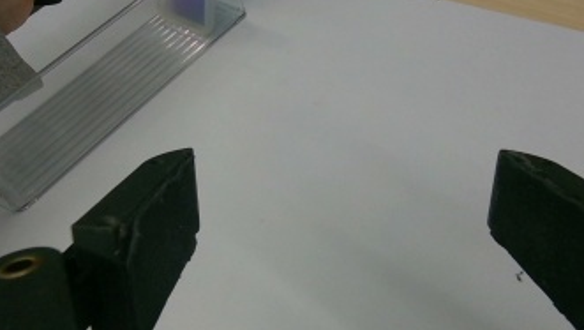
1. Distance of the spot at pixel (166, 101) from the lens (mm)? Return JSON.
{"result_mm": 314}
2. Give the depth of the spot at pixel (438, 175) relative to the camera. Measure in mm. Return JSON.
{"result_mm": 226}
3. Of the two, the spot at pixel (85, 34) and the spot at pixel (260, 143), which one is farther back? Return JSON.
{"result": "spot at pixel (85, 34)"}
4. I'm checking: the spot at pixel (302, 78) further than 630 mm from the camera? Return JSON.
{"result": false}
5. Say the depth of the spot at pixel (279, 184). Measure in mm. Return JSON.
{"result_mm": 249}
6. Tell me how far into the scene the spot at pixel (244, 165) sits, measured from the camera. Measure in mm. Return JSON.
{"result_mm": 263}
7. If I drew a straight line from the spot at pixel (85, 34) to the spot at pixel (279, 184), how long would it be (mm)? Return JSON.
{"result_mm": 290}
